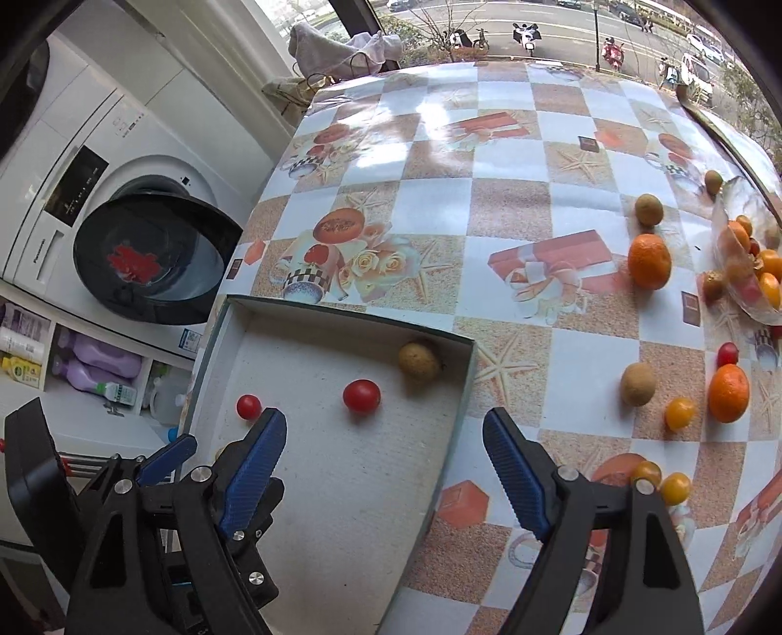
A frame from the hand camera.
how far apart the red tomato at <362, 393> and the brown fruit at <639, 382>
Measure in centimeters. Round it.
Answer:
Approx. 17 cm
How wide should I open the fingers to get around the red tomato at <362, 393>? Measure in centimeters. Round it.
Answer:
Approx. 2 cm
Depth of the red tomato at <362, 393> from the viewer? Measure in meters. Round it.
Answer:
Approx. 0.18 m
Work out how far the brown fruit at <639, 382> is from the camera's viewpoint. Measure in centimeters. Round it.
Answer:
Approx. 12 cm
